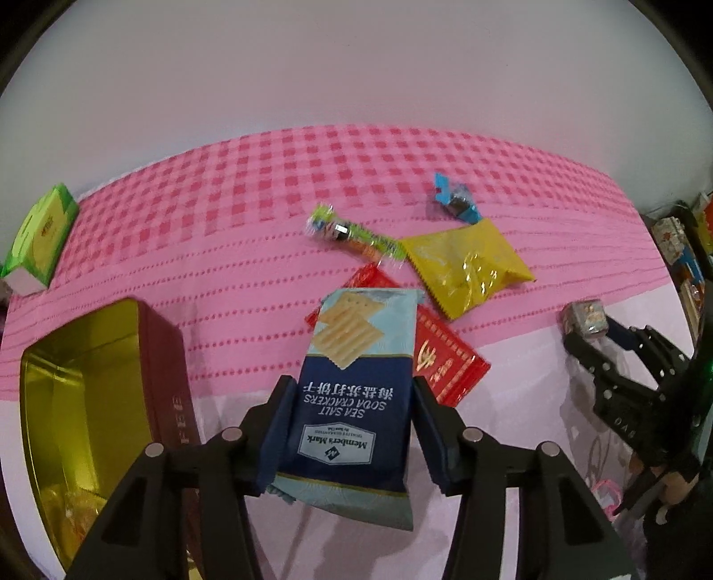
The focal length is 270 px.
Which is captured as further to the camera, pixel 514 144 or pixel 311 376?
pixel 514 144

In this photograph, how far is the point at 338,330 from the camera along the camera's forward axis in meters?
0.113

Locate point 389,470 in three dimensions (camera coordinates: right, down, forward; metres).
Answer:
(0.013, 0.056, 0.082)

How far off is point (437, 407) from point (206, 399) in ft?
0.457

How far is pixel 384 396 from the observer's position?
0.098 m

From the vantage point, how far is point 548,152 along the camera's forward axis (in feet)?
1.031

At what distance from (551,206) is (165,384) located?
404mm

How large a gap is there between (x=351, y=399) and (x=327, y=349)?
23mm

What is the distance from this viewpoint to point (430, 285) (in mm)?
185

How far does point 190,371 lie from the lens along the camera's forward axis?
15.7 cm

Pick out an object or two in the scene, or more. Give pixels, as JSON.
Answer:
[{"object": "open red tin", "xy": [103, 402]}]

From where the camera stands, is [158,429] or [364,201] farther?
[364,201]

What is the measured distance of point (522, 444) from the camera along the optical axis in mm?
144

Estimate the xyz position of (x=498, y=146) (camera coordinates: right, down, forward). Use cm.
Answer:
(20.5, -22.4, 29.1)

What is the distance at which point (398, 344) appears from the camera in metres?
0.105

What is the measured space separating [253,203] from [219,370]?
14.5cm

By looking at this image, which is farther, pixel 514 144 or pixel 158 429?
pixel 514 144

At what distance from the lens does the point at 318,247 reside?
0.201 metres
